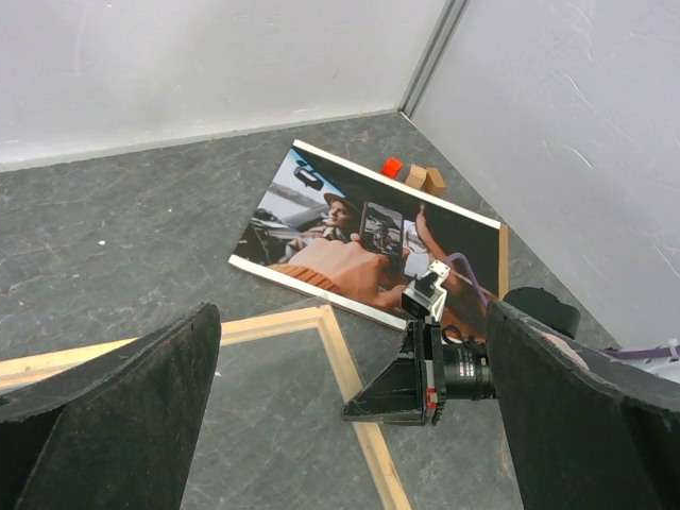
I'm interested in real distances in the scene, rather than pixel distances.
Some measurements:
The spot at pixel (357, 271) lies at a distance from the spot at pixel (530, 29) of about 0.499 meters.
The spot at pixel (357, 271) lies at roughly 0.660 meters from the camera.
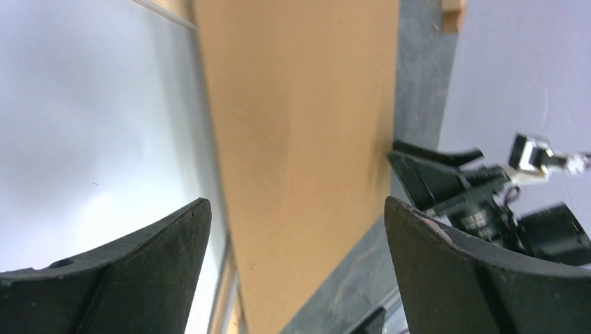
The spot at pixel (95, 289) lies at a distance from the spot at pixel (116, 231) of about 0.125 meters.
The spot at pixel (500, 303) lies at roughly 0.063 meters from the camera.
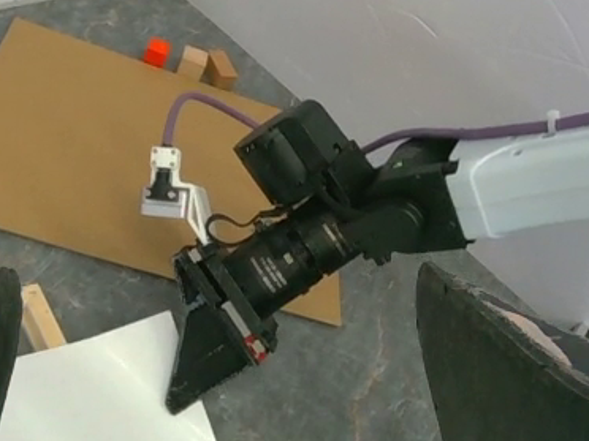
The spot at pixel (18, 59) lies at a distance from the spot at pixel (409, 274) of about 0.490 meters.
The spot at pixel (320, 429) lies at roughly 0.594 meters from the camera.
